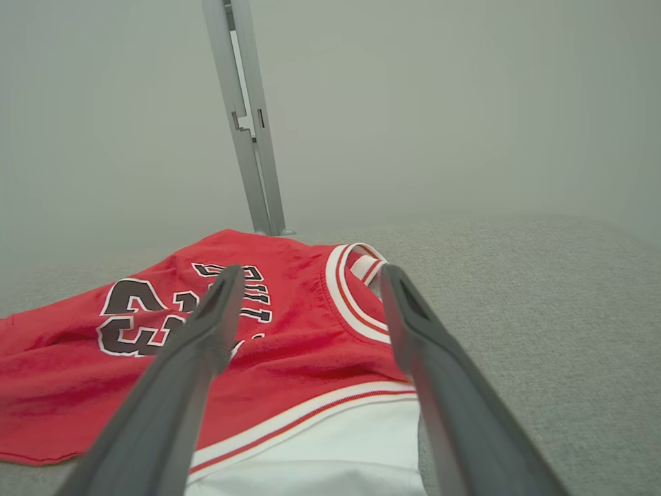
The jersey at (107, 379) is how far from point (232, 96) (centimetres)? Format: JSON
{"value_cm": 56.0}
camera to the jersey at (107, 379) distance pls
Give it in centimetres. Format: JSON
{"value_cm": 23.2}
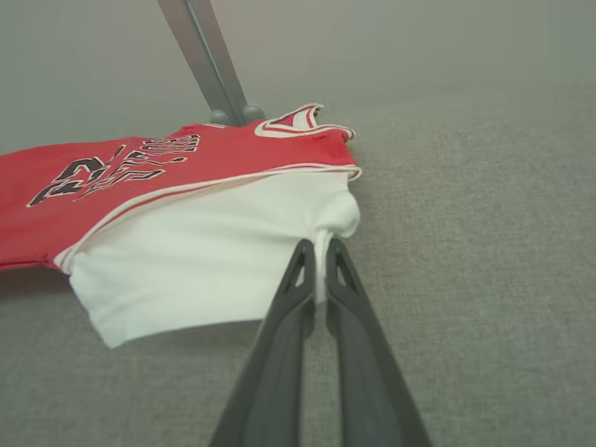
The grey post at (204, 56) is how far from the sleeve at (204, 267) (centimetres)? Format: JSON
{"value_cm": 49.7}
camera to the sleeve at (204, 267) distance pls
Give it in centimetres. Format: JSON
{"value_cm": 13.6}
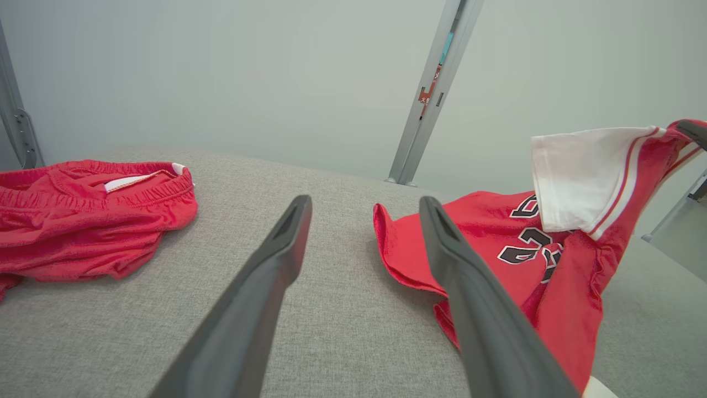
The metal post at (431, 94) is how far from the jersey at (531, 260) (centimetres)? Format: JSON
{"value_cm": 49.0}
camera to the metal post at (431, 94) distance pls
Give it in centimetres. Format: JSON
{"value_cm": 67.6}
